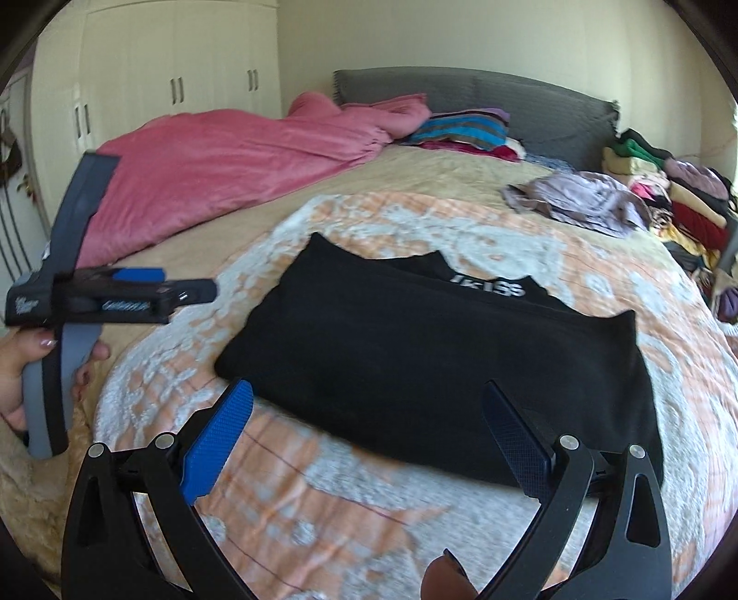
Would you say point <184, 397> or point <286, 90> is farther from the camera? Point <286, 90>
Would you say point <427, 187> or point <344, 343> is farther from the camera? Point <427, 187>
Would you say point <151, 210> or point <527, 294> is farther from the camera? Point <151, 210>
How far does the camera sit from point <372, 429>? 0.187 m
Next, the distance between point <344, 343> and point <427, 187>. 0.628 m
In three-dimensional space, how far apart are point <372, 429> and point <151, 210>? 0.639 m
